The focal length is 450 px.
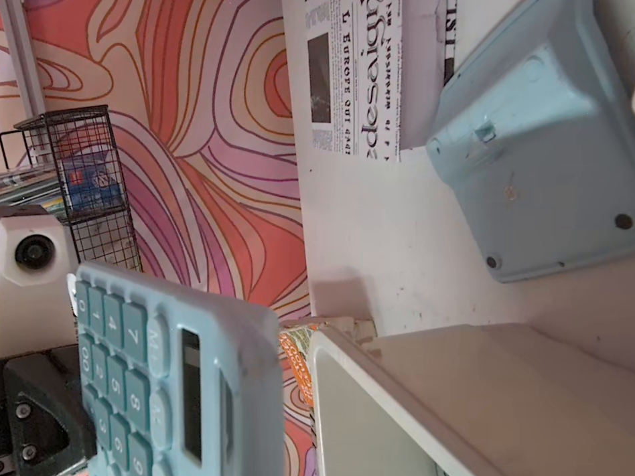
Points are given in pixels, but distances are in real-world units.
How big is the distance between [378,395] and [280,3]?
2.103 ft

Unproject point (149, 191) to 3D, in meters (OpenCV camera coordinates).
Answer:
(-0.269, -0.070, 0.683)

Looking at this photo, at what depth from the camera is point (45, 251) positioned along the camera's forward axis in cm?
22.6

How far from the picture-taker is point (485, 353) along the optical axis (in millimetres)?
278

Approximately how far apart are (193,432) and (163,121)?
0.647 meters

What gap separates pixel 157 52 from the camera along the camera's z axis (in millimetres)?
663

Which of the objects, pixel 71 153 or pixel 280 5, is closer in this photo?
pixel 71 153

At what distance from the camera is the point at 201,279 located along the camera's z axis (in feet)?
2.421

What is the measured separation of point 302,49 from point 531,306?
43.3cm

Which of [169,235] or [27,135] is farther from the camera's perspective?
[169,235]

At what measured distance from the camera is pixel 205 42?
0.689 meters

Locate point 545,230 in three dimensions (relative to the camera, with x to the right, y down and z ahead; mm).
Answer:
(131, -2, 312)

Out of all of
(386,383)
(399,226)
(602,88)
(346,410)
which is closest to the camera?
(386,383)

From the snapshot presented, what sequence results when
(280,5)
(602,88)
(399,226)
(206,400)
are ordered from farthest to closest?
(280,5)
(399,226)
(602,88)
(206,400)

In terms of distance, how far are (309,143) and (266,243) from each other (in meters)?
0.183

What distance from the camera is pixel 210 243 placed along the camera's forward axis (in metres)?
0.734

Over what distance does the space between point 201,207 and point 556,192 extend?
53.2 centimetres

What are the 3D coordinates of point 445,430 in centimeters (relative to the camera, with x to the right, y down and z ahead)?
(5.0, 7.4, 19.3)

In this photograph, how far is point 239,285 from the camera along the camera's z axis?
2.508 ft

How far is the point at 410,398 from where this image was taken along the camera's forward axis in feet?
0.719

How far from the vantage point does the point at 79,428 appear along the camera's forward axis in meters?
0.177

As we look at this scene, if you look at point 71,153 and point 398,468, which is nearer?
point 398,468

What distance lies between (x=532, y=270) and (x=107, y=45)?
1.985ft
